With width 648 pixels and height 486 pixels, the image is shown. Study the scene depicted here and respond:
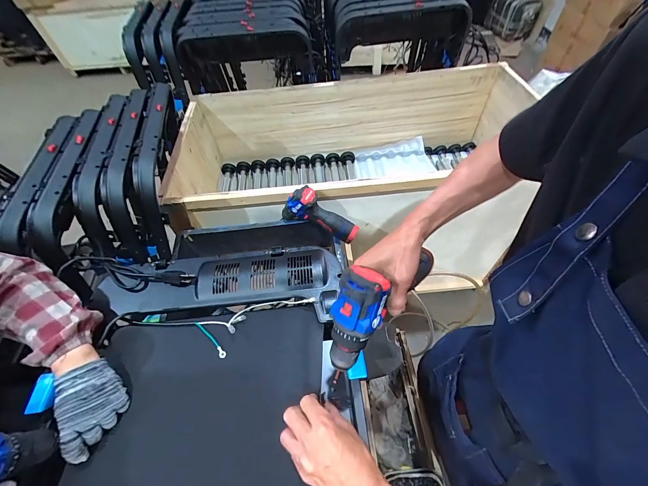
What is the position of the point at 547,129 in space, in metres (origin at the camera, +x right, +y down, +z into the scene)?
(0.241, -0.123, 0.311)

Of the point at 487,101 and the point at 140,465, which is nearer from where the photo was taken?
the point at 140,465

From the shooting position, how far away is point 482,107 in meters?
1.338

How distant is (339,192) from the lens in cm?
80.5

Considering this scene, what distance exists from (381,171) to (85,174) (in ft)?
3.595

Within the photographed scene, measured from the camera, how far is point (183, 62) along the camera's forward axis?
104.0 centimetres

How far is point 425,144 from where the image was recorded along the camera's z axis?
142.8 centimetres

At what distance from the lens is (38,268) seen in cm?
49.3

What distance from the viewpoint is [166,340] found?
50.4cm

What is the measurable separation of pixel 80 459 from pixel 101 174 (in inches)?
20.04

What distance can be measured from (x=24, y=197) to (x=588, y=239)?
2.892 ft

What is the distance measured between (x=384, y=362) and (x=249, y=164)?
111.2 cm

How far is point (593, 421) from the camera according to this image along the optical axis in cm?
21.5

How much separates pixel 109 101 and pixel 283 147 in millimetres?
707

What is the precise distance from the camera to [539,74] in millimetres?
1076

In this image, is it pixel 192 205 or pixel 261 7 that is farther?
pixel 261 7

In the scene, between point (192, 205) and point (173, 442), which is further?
point (192, 205)

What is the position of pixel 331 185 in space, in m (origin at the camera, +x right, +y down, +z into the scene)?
(0.021, -0.159, 0.802)

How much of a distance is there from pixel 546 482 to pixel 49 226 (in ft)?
2.840

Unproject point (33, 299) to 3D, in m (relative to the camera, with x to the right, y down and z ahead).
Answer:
(-0.456, 0.088, 0.452)

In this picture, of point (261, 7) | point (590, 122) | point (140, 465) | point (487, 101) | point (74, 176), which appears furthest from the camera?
point (487, 101)

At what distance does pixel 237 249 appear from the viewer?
2.940 feet

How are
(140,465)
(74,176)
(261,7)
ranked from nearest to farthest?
(140,465), (74,176), (261,7)
